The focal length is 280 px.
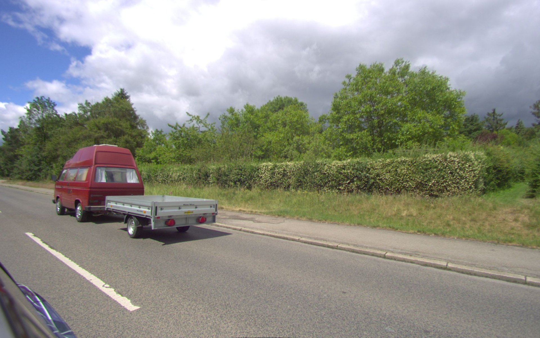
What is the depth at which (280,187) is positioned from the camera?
14.9m

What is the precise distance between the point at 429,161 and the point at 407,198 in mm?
1554

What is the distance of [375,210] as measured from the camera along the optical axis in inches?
417

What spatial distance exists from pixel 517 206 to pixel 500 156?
4.73 metres

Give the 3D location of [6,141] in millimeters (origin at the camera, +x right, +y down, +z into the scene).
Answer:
(-51207, -5060, 55440)

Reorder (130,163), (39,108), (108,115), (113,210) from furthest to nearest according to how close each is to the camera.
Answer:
(39,108) → (108,115) → (130,163) → (113,210)

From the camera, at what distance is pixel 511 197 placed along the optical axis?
11531 mm

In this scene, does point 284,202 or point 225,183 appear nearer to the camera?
point 284,202

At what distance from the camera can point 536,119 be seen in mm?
44484

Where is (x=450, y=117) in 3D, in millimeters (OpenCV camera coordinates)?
(10735, -2857, 16319)

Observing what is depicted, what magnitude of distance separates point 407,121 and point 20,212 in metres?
20.0

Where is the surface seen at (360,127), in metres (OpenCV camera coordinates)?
(6.03, -2.52, 17.92)

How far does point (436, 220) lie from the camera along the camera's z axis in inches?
356

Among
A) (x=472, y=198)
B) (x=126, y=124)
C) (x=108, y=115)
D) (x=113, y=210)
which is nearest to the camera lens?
(x=113, y=210)

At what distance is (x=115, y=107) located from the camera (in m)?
36.1

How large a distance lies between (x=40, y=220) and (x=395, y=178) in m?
12.9

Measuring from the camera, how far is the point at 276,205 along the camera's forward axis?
1323cm

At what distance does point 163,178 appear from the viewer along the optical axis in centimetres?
2225

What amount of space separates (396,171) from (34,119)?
57.4 metres

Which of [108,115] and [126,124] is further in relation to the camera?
[108,115]

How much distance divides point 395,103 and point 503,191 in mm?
6313

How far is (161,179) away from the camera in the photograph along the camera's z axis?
22229 mm
